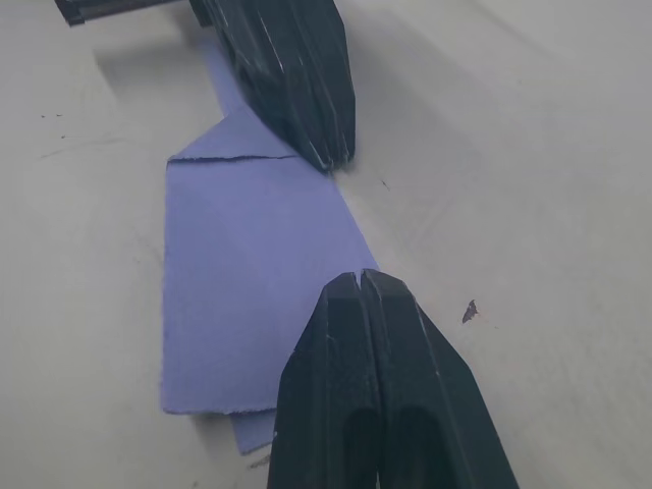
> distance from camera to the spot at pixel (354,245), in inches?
4.3 in.
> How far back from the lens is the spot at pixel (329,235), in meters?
0.111 m.
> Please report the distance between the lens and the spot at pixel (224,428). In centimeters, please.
8.3 cm.
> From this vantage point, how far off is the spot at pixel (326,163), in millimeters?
122 mm.
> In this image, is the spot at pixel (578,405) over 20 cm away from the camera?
No.
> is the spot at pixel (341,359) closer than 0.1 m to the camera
Yes.
